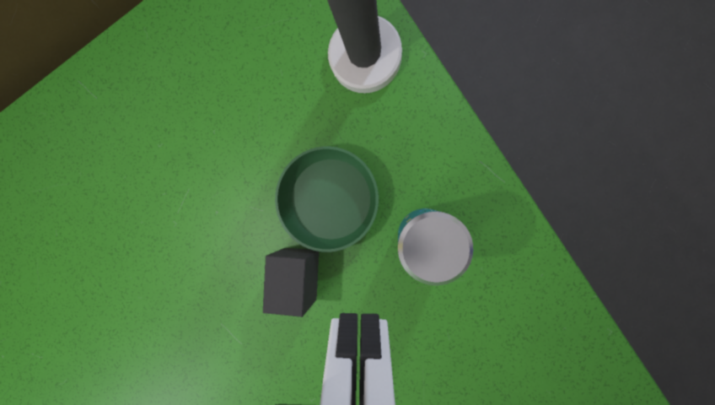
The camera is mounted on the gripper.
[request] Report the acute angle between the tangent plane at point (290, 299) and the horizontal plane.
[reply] 0°.
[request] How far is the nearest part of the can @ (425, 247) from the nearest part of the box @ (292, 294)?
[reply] 10 centimetres.
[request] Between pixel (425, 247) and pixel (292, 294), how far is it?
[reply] 16 centimetres.
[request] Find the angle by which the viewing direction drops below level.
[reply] 83°.
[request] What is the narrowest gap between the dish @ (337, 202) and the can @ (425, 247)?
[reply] 3 centimetres.
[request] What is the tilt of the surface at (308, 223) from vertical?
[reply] 90°.
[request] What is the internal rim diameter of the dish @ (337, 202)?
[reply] 12 centimetres.
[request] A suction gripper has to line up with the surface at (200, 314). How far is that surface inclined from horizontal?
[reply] 0°.
